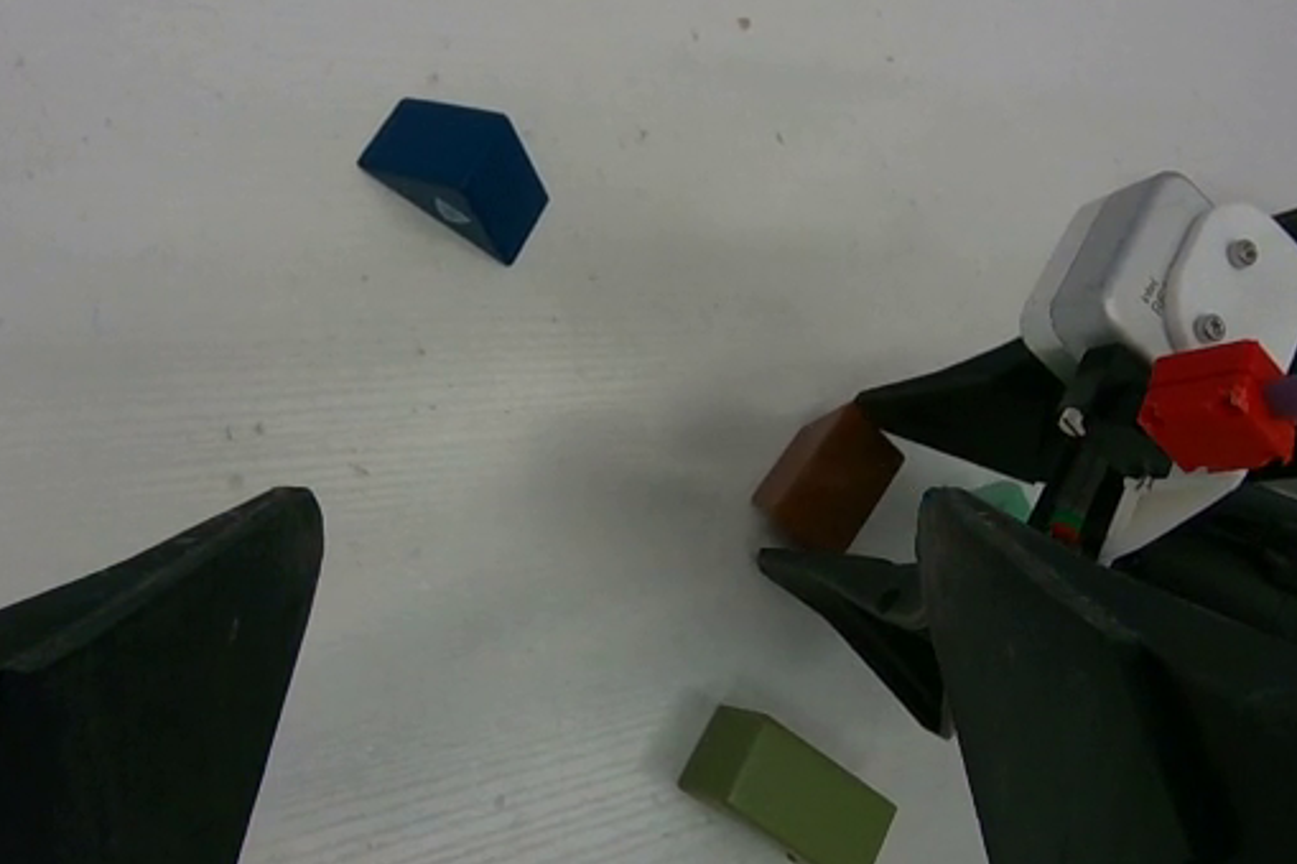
Reading the photo as a north-up map, which of the blue block at pixel 452,156 or the brown-orange block at pixel 831,475 would you reach first when walking in from its southern edge?
=> the brown-orange block
Taking max over x of the image's centre point and the blue block at pixel 452,156, which would be picked, the centre or the object?
=> the centre
If the picture were rotated 270 degrees clockwise, would the brown-orange block at pixel 831,475 appear below or above the blue block at pixel 452,156?
=> above
Pulling a blind down over this picture from the top, which disappears first: the brown-orange block at pixel 831,475 or the blue block at pixel 452,156?
=> the blue block
